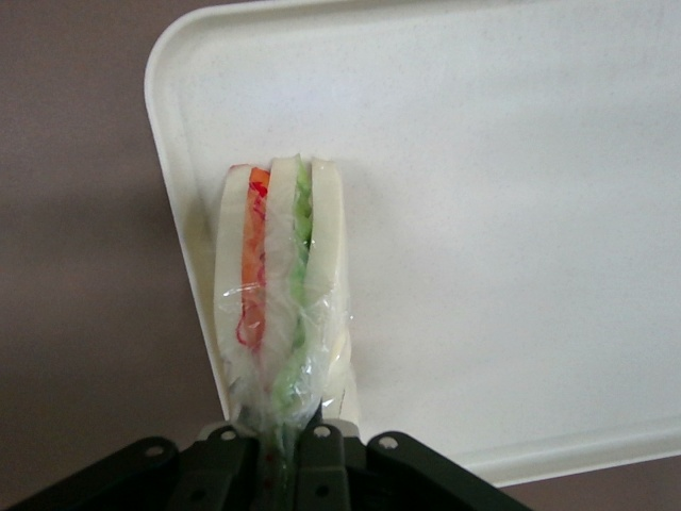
<question>Looking at this photo, is pixel (249, 346) farther from the camera than pixel (97, 392)? True or false?</question>
<answer>False</answer>
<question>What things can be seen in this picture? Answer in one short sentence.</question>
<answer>A wrapped sandwich, a white tray, a brown surface and a black gripper are in view.</answer>
<question>Estimate how far from the lens the point at (278, 286) is. Measure in millimeters.</question>
<answer>Roughly 131 millimetres</answer>
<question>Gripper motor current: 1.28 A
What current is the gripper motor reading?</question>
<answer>It reads 1.28 A.</answer>
<question>Find out if pixel (301, 202) is farther than 86 millimetres from the camera
True or false?</question>
<answer>True</answer>
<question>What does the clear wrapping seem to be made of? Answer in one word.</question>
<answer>Plastic</answer>
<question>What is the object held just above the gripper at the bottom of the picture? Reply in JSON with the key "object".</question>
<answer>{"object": "sandwich"}</answer>
